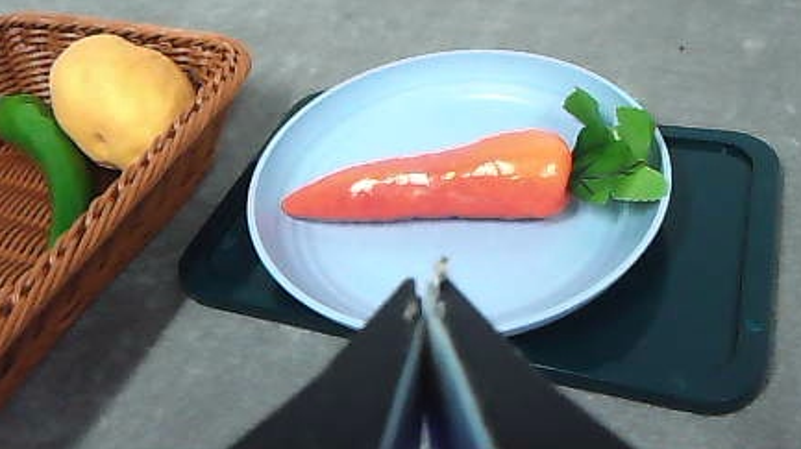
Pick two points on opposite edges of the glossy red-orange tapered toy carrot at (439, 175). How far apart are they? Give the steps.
Physical size ≈ 11.9 cm
Opposite edges: (316, 177), (568, 174)
Size in pixels = √((568 - 316)² + (177 - 174)²) = 252 px
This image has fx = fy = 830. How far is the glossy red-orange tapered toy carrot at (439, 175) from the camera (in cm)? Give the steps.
Depth = focal length × physical size / size in pixels = 830 × 11.9 / 252 = 39.2 cm
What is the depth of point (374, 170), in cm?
39.2
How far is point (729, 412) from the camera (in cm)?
31.6
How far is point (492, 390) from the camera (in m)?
0.09
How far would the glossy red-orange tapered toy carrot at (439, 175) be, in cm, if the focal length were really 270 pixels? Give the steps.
Depth = focal length × physical size / size in pixels = 270 × 11.9 / 252 = 12.8 cm
